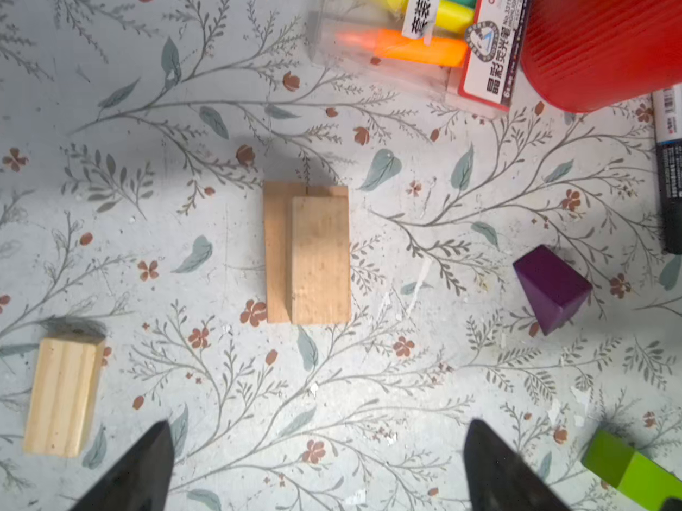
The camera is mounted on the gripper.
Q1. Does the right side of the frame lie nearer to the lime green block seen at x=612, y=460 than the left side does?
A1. yes

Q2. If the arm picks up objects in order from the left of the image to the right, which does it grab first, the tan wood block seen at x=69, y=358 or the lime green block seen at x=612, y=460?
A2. the tan wood block

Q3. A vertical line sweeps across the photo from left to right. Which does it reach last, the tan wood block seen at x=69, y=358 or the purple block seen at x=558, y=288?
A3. the purple block

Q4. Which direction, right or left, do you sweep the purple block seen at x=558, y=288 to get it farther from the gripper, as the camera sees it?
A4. right

